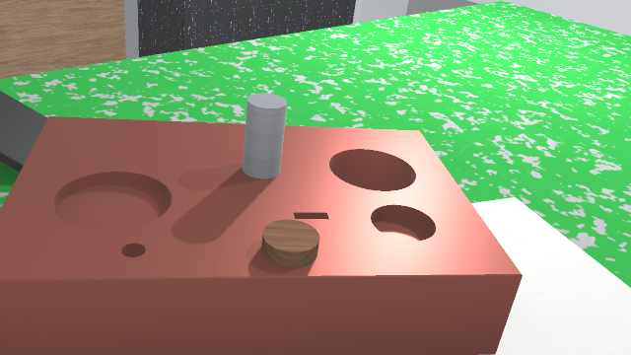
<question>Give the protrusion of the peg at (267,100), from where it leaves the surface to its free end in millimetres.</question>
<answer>37</answer>
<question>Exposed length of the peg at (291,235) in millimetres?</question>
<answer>8</answer>
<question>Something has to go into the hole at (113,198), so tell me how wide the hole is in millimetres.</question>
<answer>49</answer>
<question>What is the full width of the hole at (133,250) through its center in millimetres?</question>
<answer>9</answer>
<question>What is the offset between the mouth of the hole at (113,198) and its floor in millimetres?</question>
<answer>6</answer>
